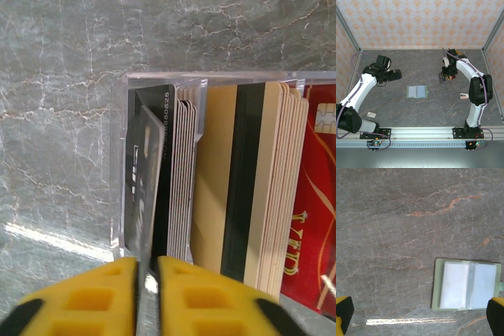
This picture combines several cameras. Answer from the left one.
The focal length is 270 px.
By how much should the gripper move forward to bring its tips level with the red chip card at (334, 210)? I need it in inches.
0.6 in
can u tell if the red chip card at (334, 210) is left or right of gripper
right
